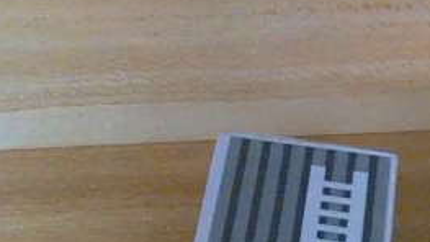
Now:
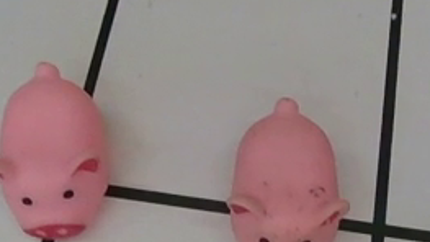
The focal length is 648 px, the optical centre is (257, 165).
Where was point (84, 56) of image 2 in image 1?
out of view
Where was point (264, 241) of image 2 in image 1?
out of view
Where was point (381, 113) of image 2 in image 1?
out of view
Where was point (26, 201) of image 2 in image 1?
out of view
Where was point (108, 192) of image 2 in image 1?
out of view
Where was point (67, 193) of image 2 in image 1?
out of view
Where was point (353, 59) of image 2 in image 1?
out of view
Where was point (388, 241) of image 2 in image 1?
out of view
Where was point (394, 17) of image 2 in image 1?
out of view
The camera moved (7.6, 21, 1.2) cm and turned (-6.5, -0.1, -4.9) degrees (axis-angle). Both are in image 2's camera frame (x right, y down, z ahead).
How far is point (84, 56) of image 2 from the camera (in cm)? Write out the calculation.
Match in image 1: out of view, so can't triangulate
Depth by eye ≈ 22.1 cm
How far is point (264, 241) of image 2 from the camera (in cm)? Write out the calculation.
Match in image 1: out of view, so can't triangulate
Depth by eye ≈ 17.7 cm
